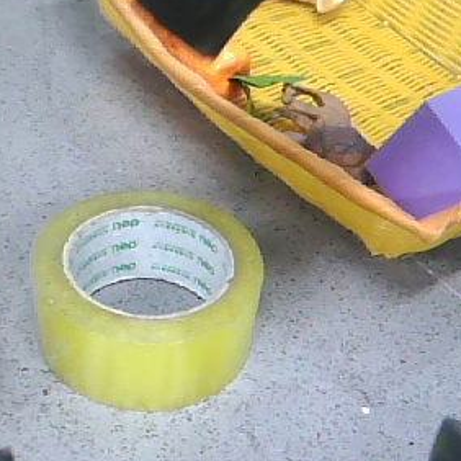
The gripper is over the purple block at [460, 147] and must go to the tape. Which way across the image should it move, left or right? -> Left
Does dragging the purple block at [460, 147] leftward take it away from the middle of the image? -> No
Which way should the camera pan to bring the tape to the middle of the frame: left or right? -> Left
